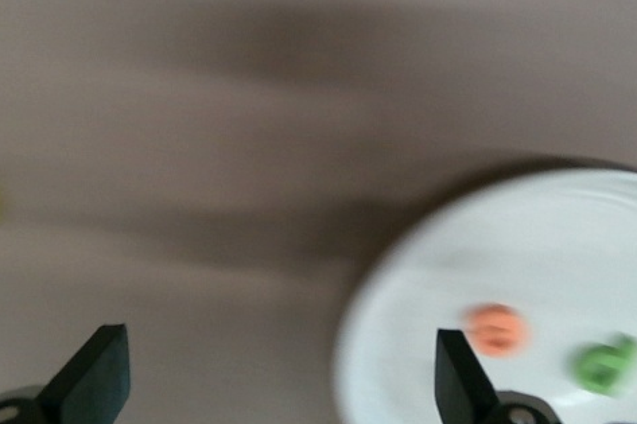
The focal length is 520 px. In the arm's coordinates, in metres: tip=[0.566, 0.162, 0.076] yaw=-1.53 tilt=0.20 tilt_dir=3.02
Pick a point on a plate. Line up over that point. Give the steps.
Plate: at (560, 244)
Spot straight below the gripper: (301, 226)
Offset right in the picture ≈ 0.117 m
Offset up in the picture ≈ -0.006 m
Picture right, in the arm's axes = (cos(yaw), sin(yaw)) = (cos(-1.53), sin(-1.53)) = (0.041, -0.999)
Picture up, in the arm's axes = (-sin(yaw), cos(yaw)) = (0.999, 0.041)
Move = offset right · picture right + offset up · picture up = 0.117 · (0.041, -0.999) + (-0.006) · (0.999, 0.041) = (-0.001, -0.117) m
Goal = tip + move = (0.566, 0.162) + (-0.001, -0.117) = (0.565, 0.045) m
Length of the move = √((-0.001)² + (-0.117)²) = 0.117 m
Lined up already (within 0.02 m)? 0.117 ≥ 0.02, so no
